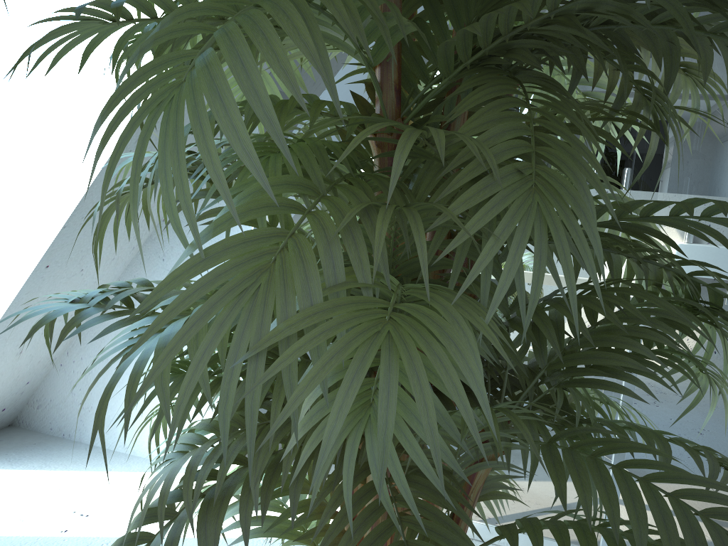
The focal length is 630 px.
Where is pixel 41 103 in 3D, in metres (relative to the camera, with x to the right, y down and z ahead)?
(-0.91, -0.48, 1.79)

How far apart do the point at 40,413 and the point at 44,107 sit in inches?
50.2

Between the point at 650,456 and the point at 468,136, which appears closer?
the point at 468,136

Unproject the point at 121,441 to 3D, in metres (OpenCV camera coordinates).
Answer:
(-0.90, 0.63, 2.36)

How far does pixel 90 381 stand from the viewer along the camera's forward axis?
2375 millimetres

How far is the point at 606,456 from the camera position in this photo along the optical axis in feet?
5.96

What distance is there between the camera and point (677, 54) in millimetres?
662

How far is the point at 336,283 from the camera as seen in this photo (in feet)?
1.26

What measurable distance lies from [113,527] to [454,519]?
1507 millimetres

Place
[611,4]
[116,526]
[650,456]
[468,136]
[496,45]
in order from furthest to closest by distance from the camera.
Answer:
1. [650,456]
2. [116,526]
3. [496,45]
4. [611,4]
5. [468,136]

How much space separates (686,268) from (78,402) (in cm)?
235

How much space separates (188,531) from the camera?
187 centimetres

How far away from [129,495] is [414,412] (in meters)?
1.87

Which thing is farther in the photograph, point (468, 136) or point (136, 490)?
point (136, 490)

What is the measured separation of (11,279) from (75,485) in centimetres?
72

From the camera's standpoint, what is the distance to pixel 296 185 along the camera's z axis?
0.42m

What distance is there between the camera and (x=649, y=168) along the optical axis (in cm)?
171

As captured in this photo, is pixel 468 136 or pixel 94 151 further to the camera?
pixel 94 151

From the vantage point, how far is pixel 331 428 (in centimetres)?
32

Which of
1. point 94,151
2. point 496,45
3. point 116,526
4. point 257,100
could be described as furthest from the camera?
point 116,526

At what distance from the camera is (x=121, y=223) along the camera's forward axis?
2.04 m

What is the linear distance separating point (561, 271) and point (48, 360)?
1.86m

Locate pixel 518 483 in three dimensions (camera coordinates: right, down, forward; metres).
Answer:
(0.47, 0.63, 1.90)
